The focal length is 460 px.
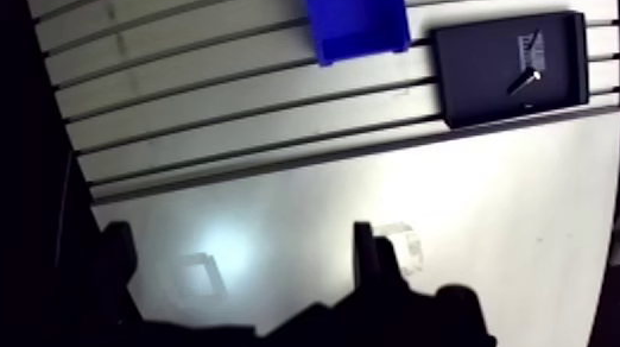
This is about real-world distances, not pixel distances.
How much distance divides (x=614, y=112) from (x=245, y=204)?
0.549m

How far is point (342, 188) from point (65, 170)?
1.467m

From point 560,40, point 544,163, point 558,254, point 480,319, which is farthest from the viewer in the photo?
point 558,254

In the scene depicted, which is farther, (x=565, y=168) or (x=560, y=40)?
(x=565, y=168)

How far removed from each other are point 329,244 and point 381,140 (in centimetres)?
16.4

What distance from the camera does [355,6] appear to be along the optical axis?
513mm

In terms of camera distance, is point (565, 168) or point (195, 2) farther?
point (565, 168)

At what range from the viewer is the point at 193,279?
0.665 metres

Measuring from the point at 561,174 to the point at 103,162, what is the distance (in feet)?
2.152

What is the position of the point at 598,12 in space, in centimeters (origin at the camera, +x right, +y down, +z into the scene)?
(39.3, -22.3, 50.4)

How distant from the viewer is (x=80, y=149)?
59.2cm

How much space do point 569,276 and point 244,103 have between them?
0.587 metres

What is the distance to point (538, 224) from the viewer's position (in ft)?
2.034

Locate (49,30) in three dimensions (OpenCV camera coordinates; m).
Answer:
(-0.354, -0.195, 0.522)

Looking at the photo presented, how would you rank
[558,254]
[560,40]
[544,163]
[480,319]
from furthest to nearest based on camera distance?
1. [558,254]
2. [544,163]
3. [560,40]
4. [480,319]

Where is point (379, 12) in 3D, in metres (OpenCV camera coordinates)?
(0.082, -0.191, 0.514)

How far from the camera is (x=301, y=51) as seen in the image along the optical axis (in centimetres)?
54.0

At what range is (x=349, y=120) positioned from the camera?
22.62 inches

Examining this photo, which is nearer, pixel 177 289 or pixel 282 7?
pixel 282 7

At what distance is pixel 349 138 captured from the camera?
0.586m

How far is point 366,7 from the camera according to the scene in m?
0.514

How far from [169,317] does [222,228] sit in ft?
0.680

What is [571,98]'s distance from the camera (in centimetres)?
54.1
